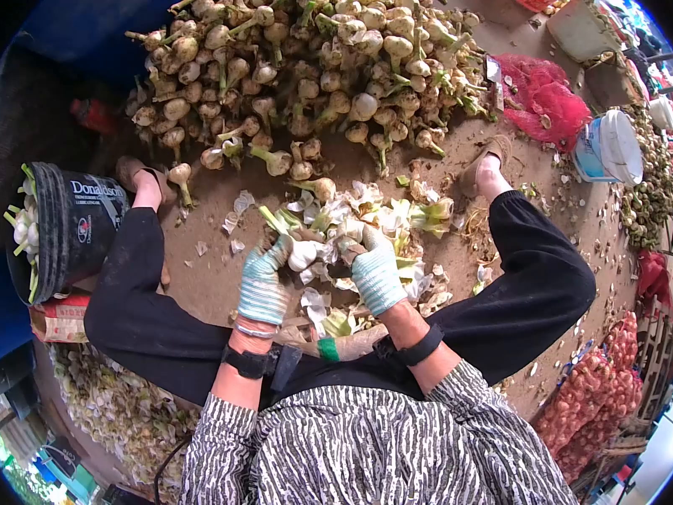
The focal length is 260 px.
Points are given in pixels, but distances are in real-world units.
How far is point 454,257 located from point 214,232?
0.608 m

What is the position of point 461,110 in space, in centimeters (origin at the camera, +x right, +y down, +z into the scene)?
(33.4, -38.7, 56.3)

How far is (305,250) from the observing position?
0.320 m

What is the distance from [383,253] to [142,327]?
1.140 feet

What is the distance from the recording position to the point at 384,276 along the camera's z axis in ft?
0.988

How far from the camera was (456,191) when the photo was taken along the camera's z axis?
0.602 metres

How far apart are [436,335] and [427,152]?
1.551 feet

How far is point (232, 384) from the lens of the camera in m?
0.277

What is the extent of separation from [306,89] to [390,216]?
0.337m

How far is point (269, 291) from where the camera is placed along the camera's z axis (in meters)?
0.302

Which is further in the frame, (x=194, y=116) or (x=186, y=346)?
(x=194, y=116)

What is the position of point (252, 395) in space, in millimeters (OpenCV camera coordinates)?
(-112, 187, 290)

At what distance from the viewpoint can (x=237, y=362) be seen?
28.4 centimetres

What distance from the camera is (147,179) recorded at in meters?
0.473

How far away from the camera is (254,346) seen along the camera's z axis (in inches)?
11.71

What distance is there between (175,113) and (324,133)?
360mm

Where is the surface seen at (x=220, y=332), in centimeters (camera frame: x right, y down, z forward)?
(-18.1, 12.3, 35.9)

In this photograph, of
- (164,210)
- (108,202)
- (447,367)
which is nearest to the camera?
(447,367)

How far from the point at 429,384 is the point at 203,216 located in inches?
23.67

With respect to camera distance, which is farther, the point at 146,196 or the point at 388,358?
the point at 146,196

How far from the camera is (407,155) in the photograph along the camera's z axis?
0.586 metres

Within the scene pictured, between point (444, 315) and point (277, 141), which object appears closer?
point (444, 315)

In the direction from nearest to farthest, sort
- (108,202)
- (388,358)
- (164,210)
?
(388,358) → (108,202) → (164,210)
